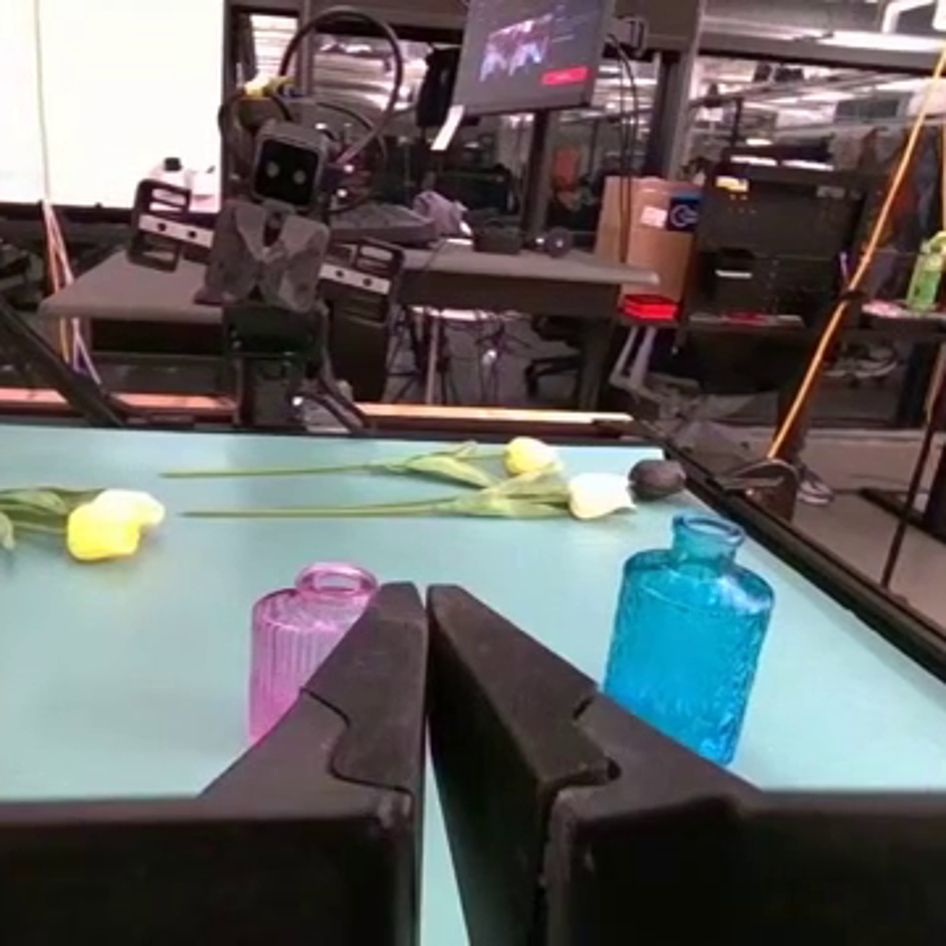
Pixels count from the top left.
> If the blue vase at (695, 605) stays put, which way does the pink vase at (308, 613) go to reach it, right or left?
right
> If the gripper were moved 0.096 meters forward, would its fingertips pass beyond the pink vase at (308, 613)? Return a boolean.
false
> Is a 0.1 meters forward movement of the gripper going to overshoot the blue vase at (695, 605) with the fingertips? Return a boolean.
false
